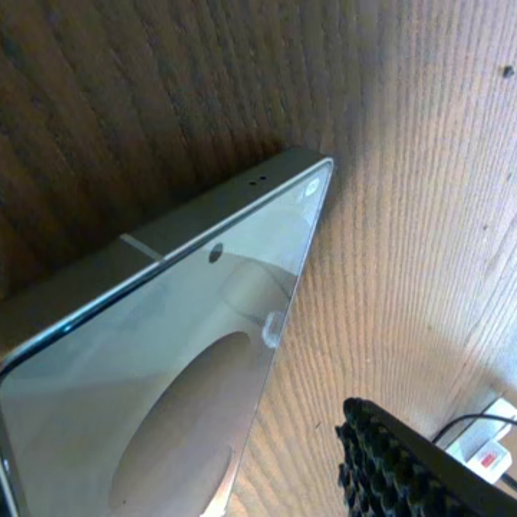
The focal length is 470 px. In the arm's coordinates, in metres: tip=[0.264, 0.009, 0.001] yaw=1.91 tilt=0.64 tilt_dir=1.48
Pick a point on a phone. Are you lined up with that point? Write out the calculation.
Phone: at (106, 372)
Spot straight below the gripper: (174, 407)
Error right in the image ≈ -0.013 m
Error up in the image ≈ 0.026 m
Image right, in the arm's axes = (cos(yaw), sin(yaw)) = (cos(1.91), sin(1.91)) = (-0.333, 0.943)
Image up, in the arm's axes = (-sin(yaw), cos(yaw)) = (-0.943, -0.333)
Move = error right × image right + error up × image up = -0.013 × (-0.333, 0.943) + 0.026 × (-0.943, -0.333) = (-0.020, -0.021) m
Goal = tip + move = (0.264, 0.009) + (-0.020, -0.021) = (0.244, -0.012) m
Distance to move = √((-0.020)² + (-0.021)²) = 0.029 m
Lined up (within 0.02 m)? 0.029 ≥ 0.02, so no
